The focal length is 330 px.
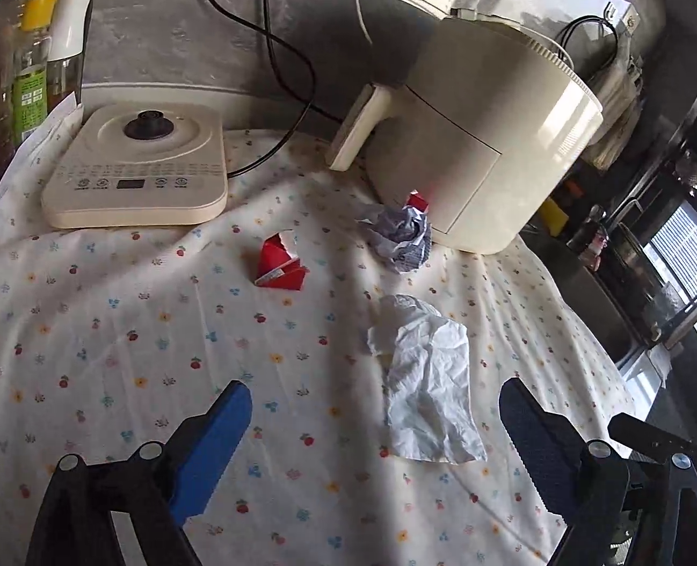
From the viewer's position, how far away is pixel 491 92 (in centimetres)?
24.8

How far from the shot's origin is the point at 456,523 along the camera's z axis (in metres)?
0.163

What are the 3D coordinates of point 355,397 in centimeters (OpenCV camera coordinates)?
(0.4, 7.2, 20.2)

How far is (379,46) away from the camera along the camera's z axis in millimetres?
381

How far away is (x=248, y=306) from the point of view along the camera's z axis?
22.3cm

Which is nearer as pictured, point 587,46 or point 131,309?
point 131,309

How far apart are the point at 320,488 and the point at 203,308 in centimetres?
13.5

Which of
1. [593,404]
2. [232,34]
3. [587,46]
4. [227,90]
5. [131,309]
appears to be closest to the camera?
[131,309]

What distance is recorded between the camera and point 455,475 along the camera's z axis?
18.9cm

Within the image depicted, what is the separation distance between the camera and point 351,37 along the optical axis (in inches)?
14.15

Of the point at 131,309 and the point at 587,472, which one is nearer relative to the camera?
the point at 587,472

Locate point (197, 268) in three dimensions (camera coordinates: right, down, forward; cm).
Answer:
(-11.1, -1.1, 22.5)

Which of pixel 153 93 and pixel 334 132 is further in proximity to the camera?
pixel 334 132

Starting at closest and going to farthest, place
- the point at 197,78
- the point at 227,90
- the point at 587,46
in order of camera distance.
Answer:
1. the point at 197,78
2. the point at 227,90
3. the point at 587,46

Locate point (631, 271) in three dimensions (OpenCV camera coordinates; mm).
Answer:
(644, -33, 553)

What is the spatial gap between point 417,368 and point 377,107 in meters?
0.259

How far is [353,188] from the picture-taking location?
370 mm

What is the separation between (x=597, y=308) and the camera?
0.597 metres

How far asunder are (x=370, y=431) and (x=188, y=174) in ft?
0.809

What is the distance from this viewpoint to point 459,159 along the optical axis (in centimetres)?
29.4

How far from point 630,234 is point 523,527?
0.823 m

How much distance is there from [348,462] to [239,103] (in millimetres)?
423

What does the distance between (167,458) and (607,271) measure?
847mm
